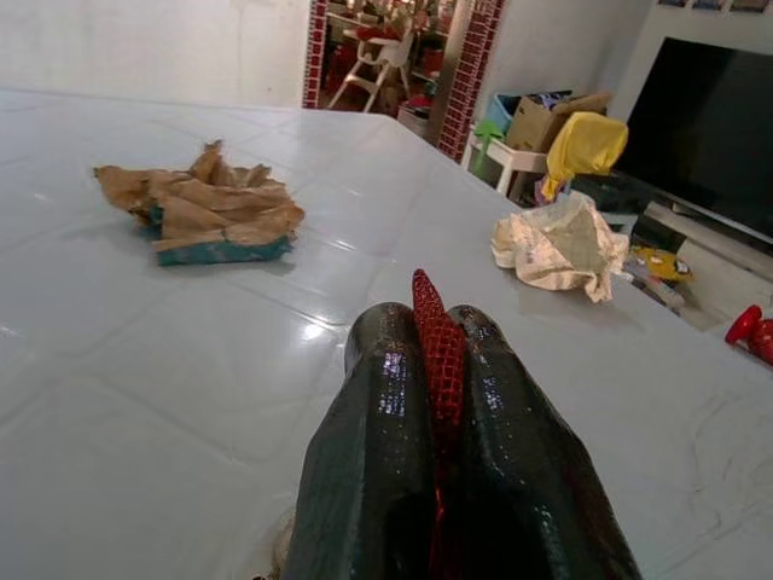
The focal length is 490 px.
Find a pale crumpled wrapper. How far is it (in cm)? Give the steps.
Pixel: (558, 247)
Opposite edges: (495, 223), (626, 257)
Apparent size = √((626 - 495)² + (257 - 223)²) = 135 px
Real size ≈ 11.7 cm
Depth = focal length · real size / apparent size = 490 · 11.7 / 135 = 42.5 cm
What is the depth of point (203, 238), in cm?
35.1
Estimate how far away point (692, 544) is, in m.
0.229
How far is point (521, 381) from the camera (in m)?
0.067
